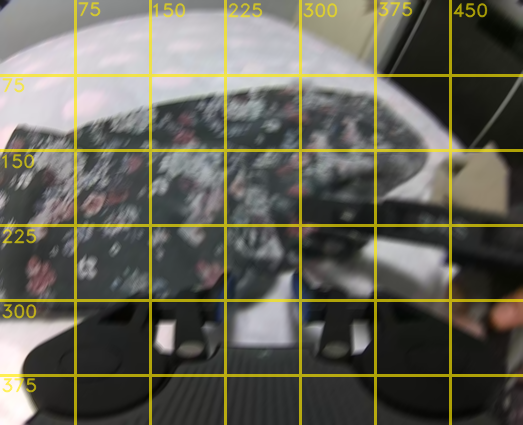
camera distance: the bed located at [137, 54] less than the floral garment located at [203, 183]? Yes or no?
no

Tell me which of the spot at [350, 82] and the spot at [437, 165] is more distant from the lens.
The spot at [350, 82], by depth.

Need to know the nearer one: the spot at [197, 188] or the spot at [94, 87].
The closer one is the spot at [197, 188].

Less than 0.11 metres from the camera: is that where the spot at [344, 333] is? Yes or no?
yes

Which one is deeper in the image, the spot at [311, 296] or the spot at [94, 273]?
the spot at [94, 273]

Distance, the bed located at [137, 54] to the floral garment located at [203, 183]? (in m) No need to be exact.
It comes to 0.37 metres.

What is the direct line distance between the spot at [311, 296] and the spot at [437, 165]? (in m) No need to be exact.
Straight line: 0.38 metres.

